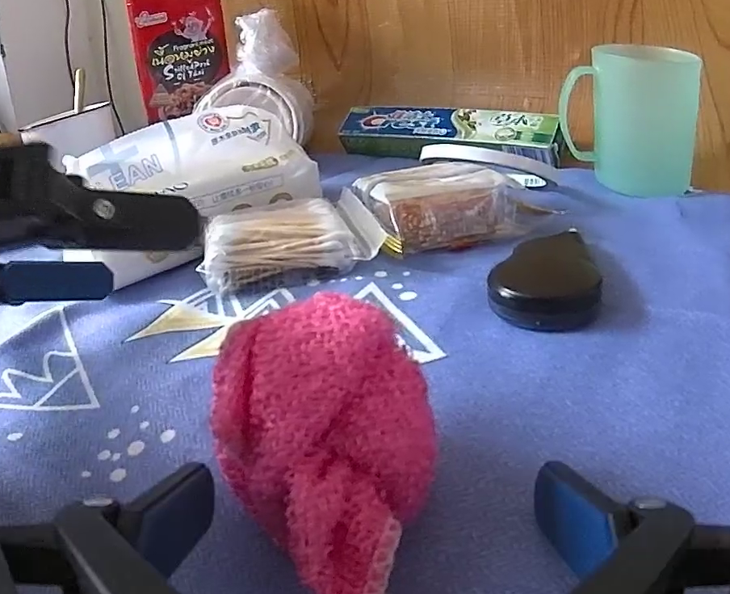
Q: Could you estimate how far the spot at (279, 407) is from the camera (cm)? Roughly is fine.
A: 13cm
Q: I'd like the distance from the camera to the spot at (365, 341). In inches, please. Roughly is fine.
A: 5in
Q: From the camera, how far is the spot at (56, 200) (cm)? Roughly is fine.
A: 14cm
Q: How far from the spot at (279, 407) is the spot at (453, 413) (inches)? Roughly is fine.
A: 3in
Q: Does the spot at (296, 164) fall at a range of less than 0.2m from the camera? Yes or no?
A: no
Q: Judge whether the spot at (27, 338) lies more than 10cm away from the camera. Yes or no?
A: yes
